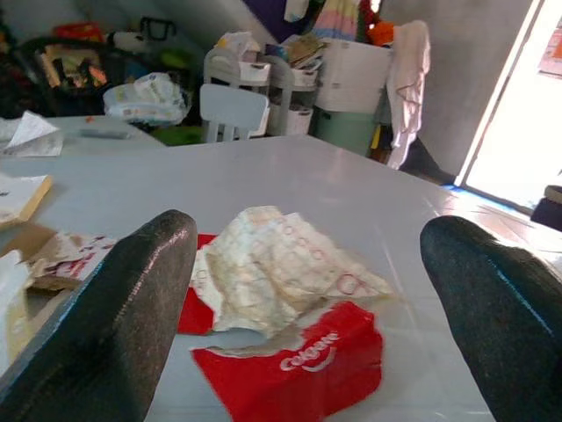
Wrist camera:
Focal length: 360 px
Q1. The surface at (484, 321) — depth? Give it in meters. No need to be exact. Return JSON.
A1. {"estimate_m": 0.07}

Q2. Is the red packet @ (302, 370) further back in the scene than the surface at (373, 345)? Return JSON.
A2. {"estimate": false}

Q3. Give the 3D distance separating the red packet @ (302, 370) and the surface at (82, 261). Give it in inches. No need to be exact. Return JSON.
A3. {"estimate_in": 8}

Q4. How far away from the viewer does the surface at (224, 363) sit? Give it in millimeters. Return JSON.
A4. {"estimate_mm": 184}

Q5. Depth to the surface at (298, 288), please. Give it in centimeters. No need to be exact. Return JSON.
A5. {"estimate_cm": 26}

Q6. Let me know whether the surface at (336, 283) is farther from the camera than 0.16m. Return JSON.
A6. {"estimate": true}

